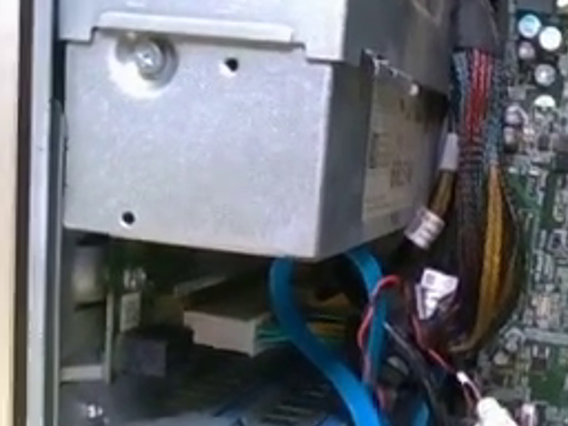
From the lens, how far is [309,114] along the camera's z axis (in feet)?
0.64

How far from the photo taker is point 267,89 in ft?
0.65

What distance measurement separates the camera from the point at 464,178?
25.1 cm

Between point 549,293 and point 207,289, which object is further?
point 549,293

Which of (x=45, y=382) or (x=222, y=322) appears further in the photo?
(x=222, y=322)

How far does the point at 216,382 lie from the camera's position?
279mm

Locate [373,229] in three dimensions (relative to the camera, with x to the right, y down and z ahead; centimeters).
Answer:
(2.6, 0.5, 24.9)

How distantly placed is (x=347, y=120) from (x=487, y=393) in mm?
164

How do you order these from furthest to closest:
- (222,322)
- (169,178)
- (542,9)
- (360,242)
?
(542,9) > (222,322) > (360,242) > (169,178)

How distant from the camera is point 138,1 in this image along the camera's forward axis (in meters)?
0.20

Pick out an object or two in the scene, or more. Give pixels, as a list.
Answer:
- smooth blue cable (349,380)

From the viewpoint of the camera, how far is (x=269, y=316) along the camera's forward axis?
27.6cm

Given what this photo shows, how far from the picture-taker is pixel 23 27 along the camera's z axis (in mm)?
209

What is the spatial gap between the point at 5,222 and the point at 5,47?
0.04m

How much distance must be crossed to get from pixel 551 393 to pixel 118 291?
0.17 m

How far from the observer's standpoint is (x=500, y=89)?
0.25 metres

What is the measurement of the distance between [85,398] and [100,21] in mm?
97

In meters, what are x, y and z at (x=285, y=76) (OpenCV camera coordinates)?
(0.001, -0.029, 0.196)
